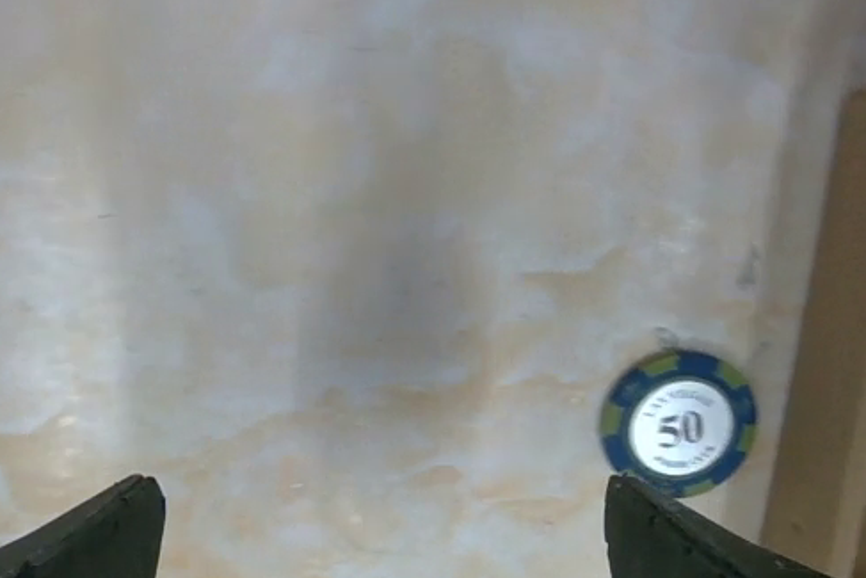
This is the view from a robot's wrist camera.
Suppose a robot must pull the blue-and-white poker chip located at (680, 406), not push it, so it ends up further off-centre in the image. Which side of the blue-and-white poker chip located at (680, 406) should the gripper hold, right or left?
Right.
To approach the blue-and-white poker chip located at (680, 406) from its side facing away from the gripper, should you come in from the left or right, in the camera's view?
Right.
